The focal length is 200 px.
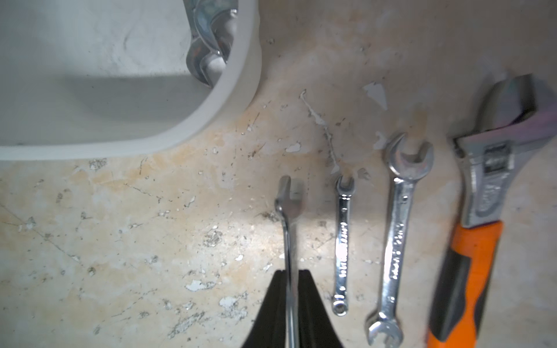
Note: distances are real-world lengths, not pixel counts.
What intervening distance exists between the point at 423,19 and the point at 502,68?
5.6 centimetres

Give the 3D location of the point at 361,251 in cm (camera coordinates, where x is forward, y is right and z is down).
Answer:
(14.0, 5.7, 5.3)

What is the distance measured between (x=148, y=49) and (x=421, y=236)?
219 millimetres

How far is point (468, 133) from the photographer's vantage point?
12.5 centimetres

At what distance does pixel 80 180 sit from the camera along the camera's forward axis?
0.15 meters

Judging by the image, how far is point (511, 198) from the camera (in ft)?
0.43

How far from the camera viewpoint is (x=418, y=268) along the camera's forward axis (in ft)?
0.46

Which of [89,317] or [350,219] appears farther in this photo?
[89,317]

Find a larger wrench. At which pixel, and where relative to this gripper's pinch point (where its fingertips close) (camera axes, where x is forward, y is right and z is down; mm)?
(397,235), offset (40, 80, -10)

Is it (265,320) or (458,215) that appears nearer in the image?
(265,320)

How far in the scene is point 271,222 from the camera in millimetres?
141

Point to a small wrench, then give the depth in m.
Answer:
[342, 241], 0.138 m

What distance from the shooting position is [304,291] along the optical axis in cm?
7.5

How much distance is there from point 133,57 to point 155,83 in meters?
0.02

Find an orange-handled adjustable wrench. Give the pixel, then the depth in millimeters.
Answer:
(478,211), 127 millimeters

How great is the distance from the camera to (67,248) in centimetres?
15.6

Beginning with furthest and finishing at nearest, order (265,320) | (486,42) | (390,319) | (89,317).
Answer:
(89,317) → (390,319) → (486,42) → (265,320)

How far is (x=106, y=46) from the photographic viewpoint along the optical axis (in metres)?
0.13

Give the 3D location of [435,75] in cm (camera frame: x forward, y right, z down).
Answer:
(12.0, 9.5, -5.6)

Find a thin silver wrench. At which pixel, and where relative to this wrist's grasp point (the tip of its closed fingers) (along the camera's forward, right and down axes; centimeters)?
(289, 217), offset (4.1, 0.5, -2.1)

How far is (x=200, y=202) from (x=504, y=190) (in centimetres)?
20.3
